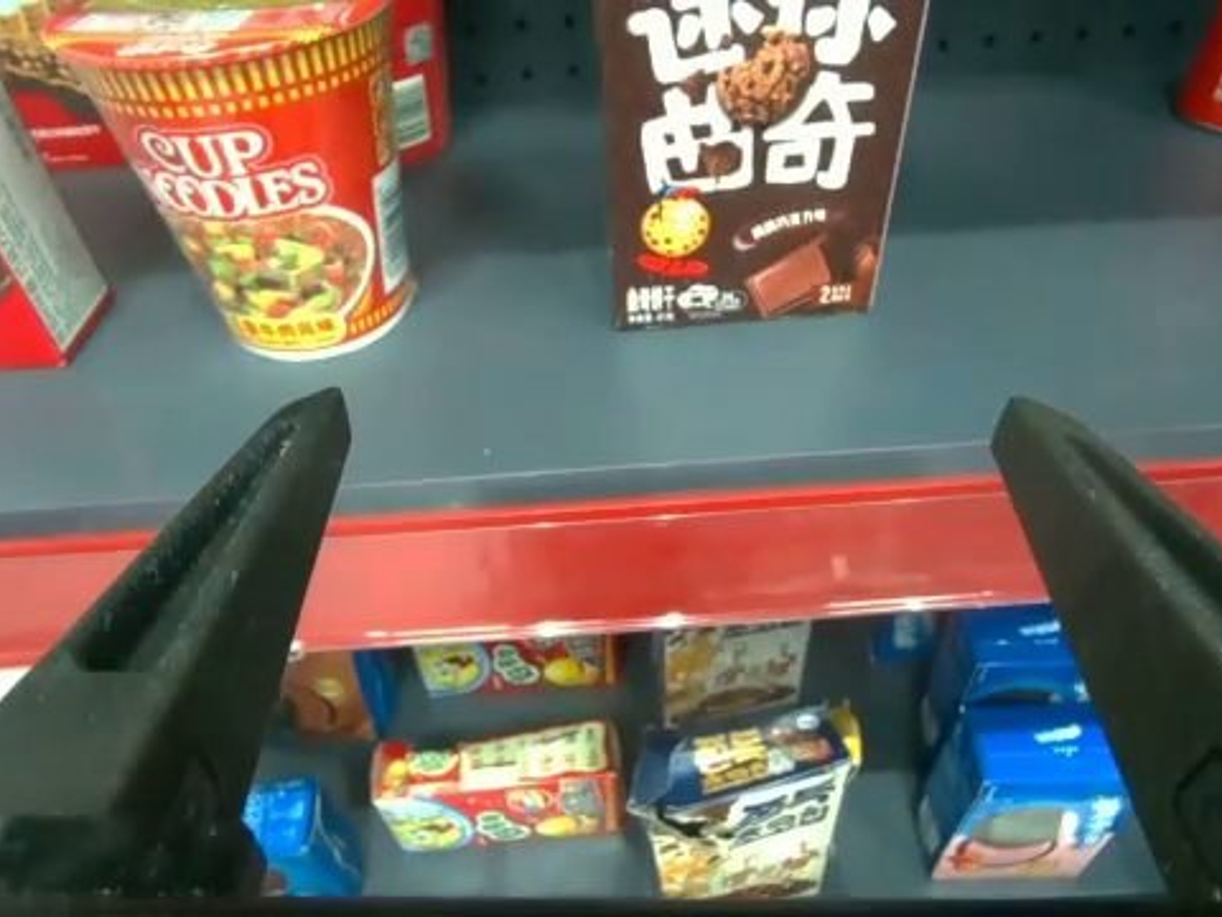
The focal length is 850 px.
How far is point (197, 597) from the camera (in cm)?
8.6
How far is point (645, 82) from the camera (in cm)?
23.3
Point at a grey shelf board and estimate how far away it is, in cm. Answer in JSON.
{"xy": [1151, 271], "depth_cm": 31.2}
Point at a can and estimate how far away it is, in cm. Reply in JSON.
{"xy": [240, 90], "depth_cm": 21.8}
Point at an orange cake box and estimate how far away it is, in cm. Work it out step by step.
Position in the image: (530, 785)
Edge pixels: (376, 800), (616, 775)
Apparent span = √((616 - 376)² + (800 - 775)²) = 241 px
Physical span ≈ 14.7 cm
Distance = focal length · physical span / apparent span = 850 · 14.7 / 241 = 51.8 cm
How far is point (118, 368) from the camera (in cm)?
28.7
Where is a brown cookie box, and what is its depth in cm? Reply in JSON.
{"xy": [754, 90], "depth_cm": 23.7}
